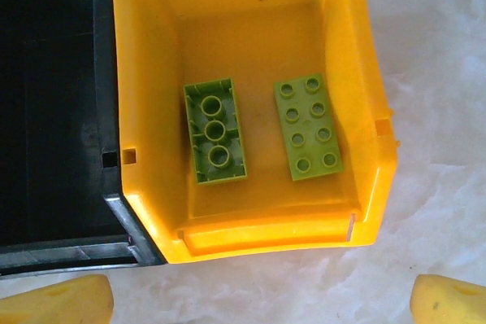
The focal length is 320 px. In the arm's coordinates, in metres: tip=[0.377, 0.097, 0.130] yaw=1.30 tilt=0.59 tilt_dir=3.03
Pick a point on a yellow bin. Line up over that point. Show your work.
Yellow bin: at (268, 237)
Going straight down, the gripper lands at: (277, 253)
Error right in the picture ≈ -0.005 m
Error up in the picture ≈ 0.010 m
Picture right, in the arm's axes = (cos(yaw), sin(yaw)) = (cos(1.30), sin(1.30)) = (0.267, 0.964)
Picture up, in the arm's axes = (-sin(yaw), cos(yaw)) = (-0.964, 0.267)
Move = error right * picture right + error up * picture up = -0.005 * (0.267, 0.964) + 0.010 * (-0.964, 0.267) = (-0.011, -0.002) m
Goal = tip + move = (0.377, 0.097) + (-0.011, -0.002) = (0.366, 0.095) m
Length of the move = sqrt((-0.011)^2 + (-0.002)^2) = 0.011 m
Lined up before the move (within 0.02 m)? 0.011 < 0.02, so yes
